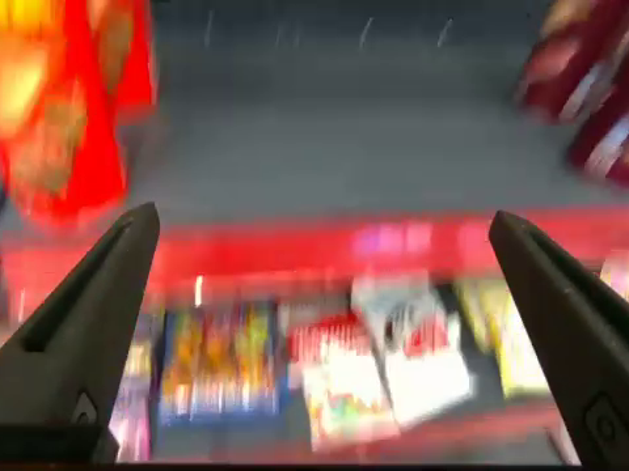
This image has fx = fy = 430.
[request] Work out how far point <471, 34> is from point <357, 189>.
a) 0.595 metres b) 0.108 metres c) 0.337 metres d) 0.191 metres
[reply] c)
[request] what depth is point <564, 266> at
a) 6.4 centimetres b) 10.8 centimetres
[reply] b)
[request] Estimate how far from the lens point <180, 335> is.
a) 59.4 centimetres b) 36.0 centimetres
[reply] a)
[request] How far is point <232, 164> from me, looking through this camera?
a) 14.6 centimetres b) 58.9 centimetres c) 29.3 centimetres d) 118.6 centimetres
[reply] c)
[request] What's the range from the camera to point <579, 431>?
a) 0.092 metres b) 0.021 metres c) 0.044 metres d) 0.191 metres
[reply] a)
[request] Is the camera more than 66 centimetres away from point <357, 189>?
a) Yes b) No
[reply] b)
